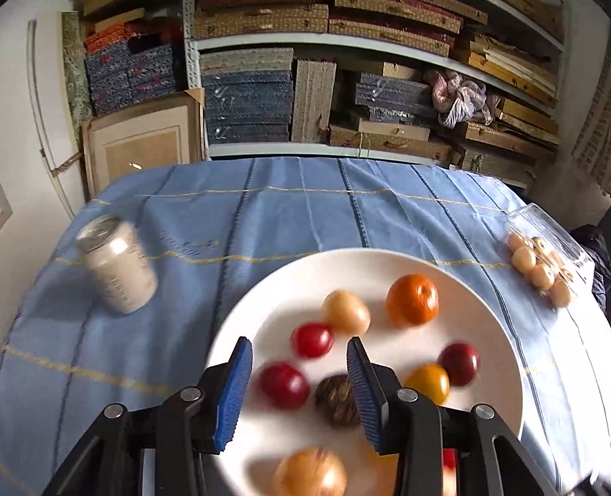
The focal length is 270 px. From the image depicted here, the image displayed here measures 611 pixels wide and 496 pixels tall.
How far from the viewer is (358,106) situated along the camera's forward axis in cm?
109.4

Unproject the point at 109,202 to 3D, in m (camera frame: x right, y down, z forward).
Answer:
(-0.358, -0.094, 0.391)

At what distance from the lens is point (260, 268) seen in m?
0.290

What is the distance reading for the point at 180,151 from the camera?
3.389ft

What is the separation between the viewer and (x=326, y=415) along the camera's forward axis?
0.156 meters

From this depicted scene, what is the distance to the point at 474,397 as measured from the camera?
0.174 metres

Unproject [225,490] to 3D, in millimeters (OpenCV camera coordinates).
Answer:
(-56, 169, 124)

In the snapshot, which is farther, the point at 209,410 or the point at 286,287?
the point at 286,287

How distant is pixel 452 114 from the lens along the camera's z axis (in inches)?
37.19

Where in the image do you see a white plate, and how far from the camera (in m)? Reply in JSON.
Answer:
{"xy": [495, 327], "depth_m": 0.198}

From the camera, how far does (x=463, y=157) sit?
111.3cm

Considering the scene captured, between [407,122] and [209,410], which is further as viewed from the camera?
[407,122]

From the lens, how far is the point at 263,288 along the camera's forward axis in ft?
0.724

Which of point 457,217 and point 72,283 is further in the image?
point 457,217

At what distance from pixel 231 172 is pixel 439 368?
444mm

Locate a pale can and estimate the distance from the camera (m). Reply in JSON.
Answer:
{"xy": [118, 264], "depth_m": 0.196}

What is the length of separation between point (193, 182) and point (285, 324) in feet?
1.113

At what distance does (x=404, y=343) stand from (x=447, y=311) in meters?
0.057

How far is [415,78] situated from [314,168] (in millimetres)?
1034
